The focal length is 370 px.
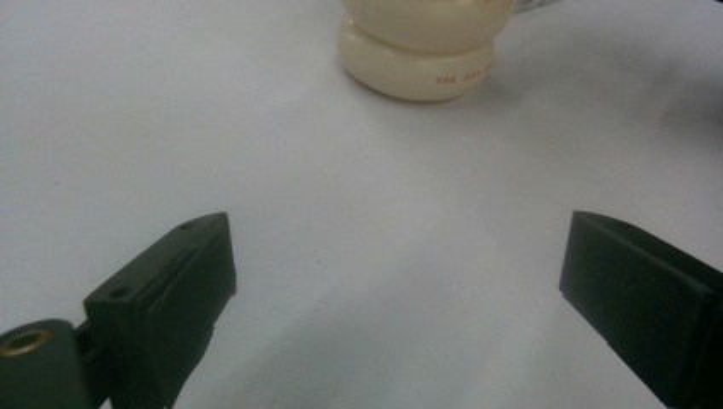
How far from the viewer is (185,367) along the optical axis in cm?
6.8

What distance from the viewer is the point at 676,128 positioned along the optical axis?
0.800 ft

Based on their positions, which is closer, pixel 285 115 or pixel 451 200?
pixel 451 200

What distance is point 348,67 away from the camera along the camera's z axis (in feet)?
0.752

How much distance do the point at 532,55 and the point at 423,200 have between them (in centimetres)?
18.8

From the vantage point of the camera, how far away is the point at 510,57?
0.283 meters

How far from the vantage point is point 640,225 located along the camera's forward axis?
0.184 m

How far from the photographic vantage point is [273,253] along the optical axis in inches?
6.06

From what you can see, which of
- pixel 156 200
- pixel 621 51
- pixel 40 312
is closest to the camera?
pixel 40 312

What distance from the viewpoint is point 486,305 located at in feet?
0.487

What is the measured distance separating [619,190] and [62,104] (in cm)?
30.4

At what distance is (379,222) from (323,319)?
52mm

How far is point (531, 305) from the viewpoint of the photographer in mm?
150

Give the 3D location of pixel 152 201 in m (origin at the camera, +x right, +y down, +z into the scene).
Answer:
(-0.093, -0.001, 0.164)

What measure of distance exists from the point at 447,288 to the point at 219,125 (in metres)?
0.144

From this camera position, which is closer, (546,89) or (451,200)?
(451,200)

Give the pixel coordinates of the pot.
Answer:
(416, 55)

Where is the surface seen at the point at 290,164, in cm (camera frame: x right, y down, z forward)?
(-3.6, -2.0, 18.7)
